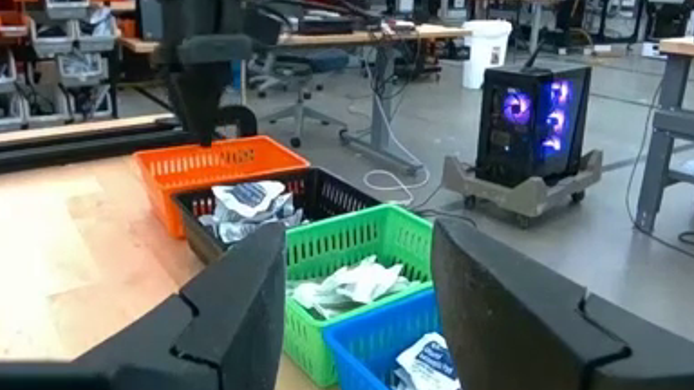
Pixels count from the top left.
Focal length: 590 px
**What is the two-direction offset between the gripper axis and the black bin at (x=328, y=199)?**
Right 1.5 cm, down 19.1 cm.

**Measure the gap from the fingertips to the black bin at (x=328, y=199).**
Roughly 44.9 cm.

